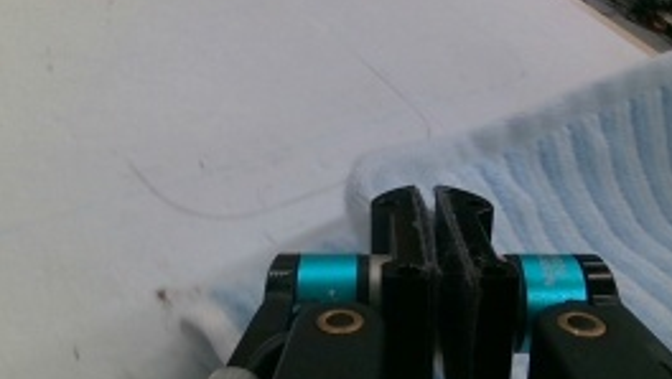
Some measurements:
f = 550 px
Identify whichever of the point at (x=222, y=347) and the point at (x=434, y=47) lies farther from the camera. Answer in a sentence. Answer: The point at (x=434, y=47) is further away.
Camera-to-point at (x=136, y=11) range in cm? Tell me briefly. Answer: Depth: 26.6 cm.
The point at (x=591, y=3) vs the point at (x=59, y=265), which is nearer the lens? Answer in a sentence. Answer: That's the point at (x=59, y=265).
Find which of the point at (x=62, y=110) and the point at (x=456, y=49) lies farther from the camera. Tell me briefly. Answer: the point at (x=456, y=49)
